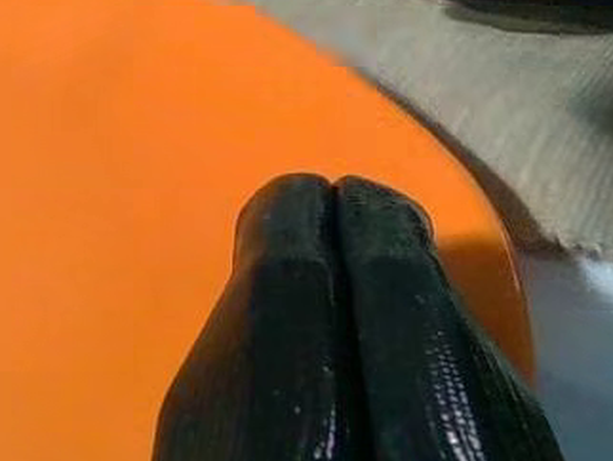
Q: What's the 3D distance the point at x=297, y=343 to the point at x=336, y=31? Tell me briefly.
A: Approximately 14.0 cm.
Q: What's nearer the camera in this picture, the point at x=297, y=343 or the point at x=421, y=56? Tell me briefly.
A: Looks like the point at x=297, y=343.
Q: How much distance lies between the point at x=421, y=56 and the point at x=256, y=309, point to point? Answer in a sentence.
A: My estimate is 11.8 cm.
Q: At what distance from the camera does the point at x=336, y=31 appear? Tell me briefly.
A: 19.1 cm from the camera.
